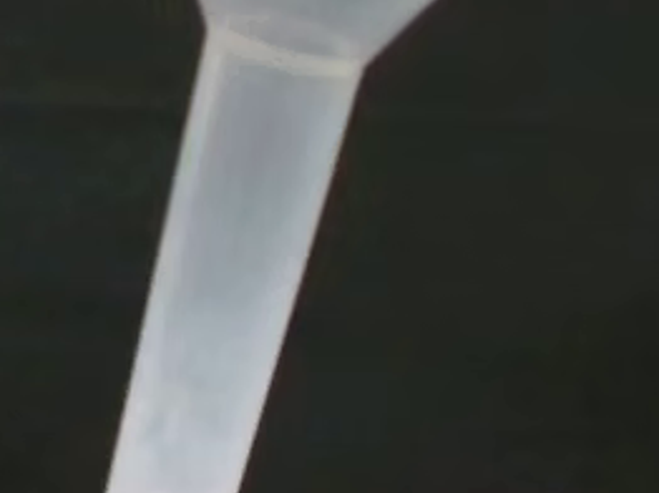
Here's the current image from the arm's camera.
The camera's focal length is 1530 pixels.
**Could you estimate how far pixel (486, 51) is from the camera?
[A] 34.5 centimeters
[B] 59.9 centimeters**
B

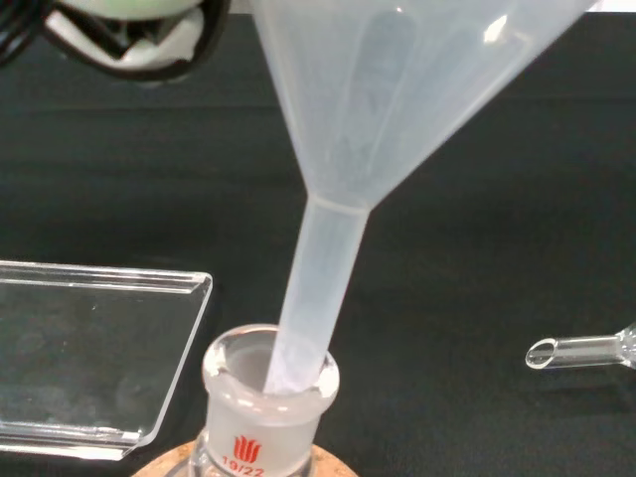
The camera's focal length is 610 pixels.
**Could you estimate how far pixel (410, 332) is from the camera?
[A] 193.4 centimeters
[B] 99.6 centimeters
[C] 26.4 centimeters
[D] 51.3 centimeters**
C

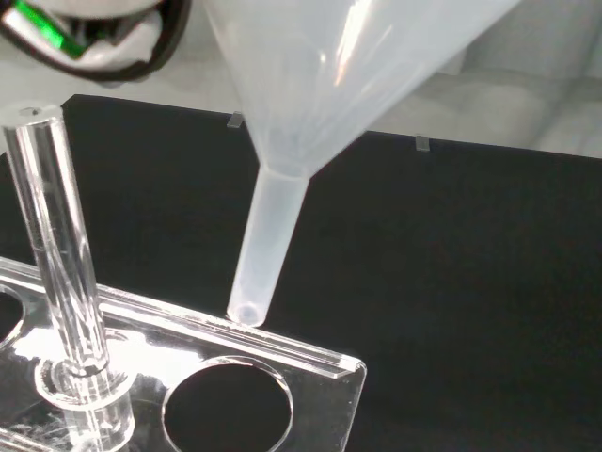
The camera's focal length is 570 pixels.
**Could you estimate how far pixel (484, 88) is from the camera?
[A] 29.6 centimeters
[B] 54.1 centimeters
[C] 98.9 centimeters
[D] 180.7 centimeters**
C

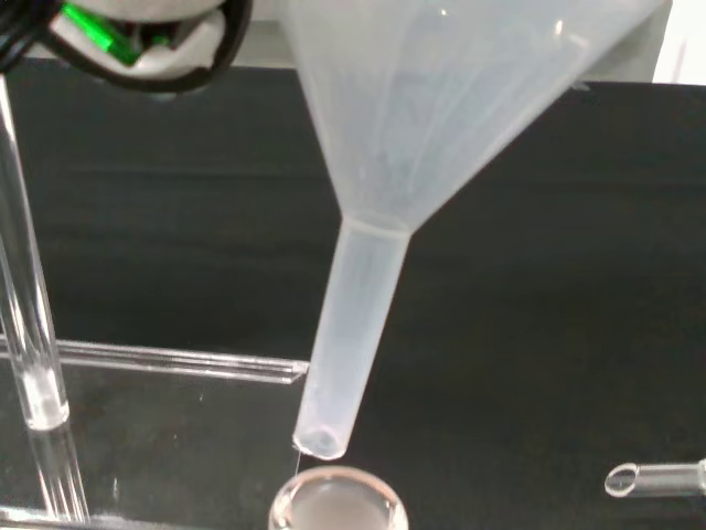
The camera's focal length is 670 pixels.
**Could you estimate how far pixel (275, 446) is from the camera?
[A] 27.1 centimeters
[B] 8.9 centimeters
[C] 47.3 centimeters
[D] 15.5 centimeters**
A

